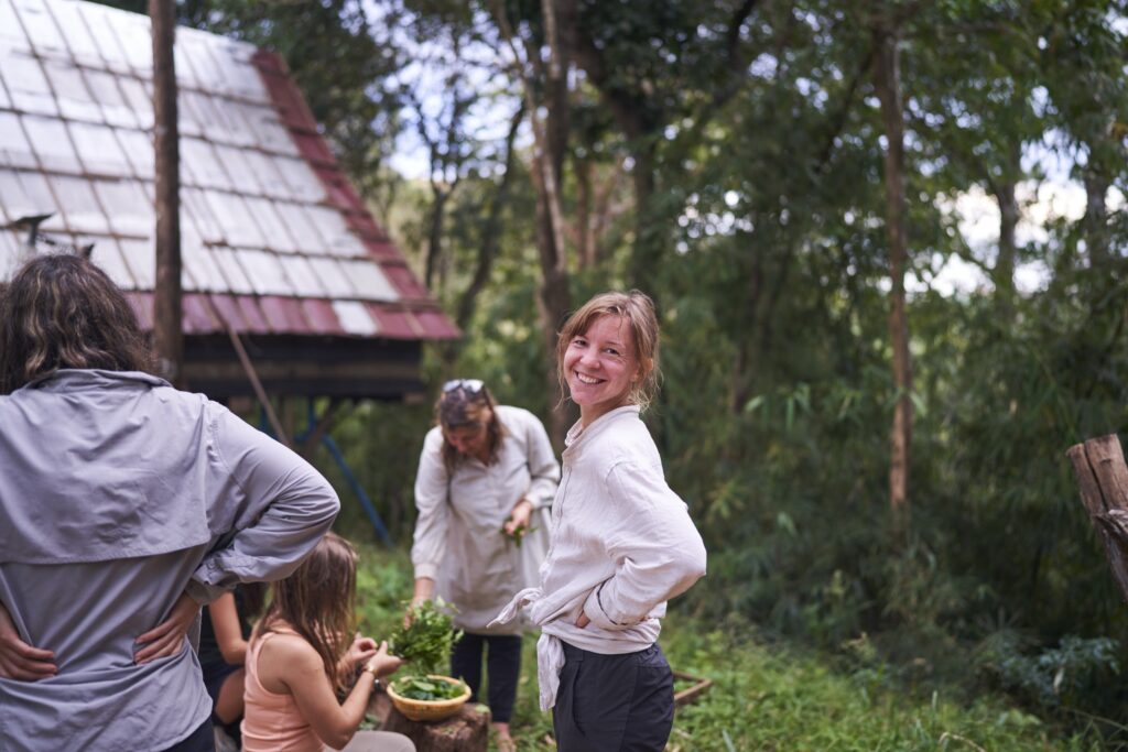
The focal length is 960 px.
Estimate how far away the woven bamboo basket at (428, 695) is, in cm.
347.1
